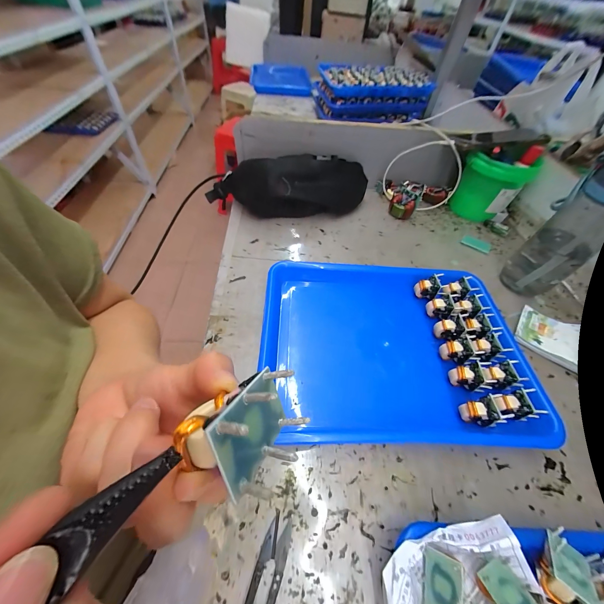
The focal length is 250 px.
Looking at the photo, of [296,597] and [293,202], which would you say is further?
[293,202]

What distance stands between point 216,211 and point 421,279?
176.1 cm

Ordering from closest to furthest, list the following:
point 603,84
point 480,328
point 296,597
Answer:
point 296,597 < point 480,328 < point 603,84

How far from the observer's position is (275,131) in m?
0.504

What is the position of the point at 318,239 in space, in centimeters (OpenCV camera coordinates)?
(3.0, -11.8, 47.7)

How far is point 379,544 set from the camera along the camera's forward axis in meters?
0.227

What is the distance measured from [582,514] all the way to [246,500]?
0.328 metres

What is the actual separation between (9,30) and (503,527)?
231.9 cm

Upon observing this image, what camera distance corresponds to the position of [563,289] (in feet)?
1.373

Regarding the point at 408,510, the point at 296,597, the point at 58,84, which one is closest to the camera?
the point at 296,597

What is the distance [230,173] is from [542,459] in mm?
624

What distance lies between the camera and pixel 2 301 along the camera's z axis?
157mm

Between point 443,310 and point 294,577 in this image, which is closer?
point 294,577

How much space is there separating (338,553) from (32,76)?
2.347m

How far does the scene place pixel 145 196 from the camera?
1.839 metres

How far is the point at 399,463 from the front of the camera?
0.875 feet

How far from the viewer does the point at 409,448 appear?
0.905 feet

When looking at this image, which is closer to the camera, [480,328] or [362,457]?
[362,457]

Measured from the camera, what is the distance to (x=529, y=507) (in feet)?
0.823

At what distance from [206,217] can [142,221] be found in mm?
496

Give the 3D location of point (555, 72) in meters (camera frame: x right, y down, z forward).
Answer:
(0.528, -0.480, 0.531)

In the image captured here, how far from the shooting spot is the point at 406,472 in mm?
263

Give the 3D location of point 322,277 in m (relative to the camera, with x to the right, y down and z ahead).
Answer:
(0.032, -0.039, 0.396)
